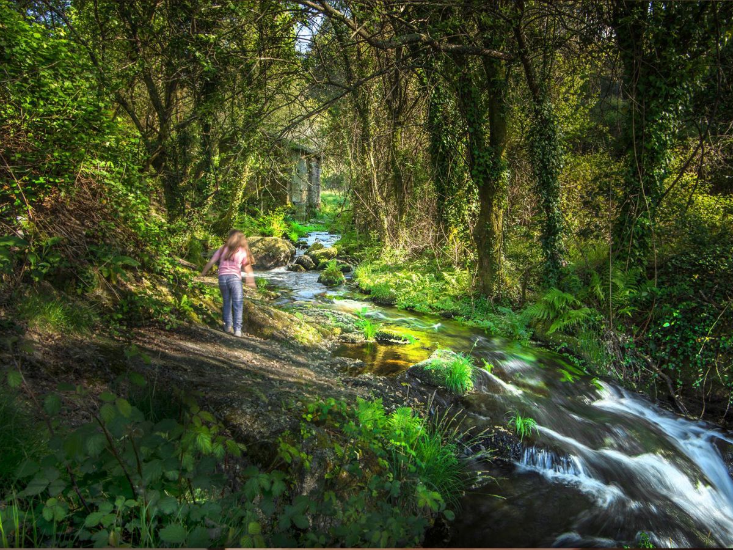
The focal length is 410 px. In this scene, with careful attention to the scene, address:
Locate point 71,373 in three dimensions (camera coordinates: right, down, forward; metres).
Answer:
(-2.90, 0.97, 4.08)

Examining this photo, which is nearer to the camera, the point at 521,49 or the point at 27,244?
the point at 27,244

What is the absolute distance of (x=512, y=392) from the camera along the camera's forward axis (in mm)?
6158

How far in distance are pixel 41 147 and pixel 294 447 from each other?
14.1ft

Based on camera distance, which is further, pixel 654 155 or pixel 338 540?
pixel 654 155

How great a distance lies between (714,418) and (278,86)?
8.99 meters

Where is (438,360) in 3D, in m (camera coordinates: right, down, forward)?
(1.10, 1.30, 6.19)

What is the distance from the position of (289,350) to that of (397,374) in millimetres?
1844

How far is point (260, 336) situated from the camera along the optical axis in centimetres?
701

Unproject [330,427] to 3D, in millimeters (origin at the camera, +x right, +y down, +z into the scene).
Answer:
(-332, 1425, 3833)

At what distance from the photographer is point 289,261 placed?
677 inches

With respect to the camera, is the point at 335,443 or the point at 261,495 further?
the point at 335,443

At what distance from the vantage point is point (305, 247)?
20080 millimetres

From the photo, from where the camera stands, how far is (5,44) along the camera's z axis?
4.26 metres

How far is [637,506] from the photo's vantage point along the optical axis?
4304 millimetres

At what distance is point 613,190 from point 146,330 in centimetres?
909

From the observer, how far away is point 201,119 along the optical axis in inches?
336

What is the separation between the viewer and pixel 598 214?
9304 mm

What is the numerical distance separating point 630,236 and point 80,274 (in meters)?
9.24

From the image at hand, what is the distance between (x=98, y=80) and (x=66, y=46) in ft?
1.44

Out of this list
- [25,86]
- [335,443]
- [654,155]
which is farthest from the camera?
[654,155]

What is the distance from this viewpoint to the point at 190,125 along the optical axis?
32.2 ft

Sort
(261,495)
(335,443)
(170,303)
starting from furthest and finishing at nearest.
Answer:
(170,303)
(335,443)
(261,495)
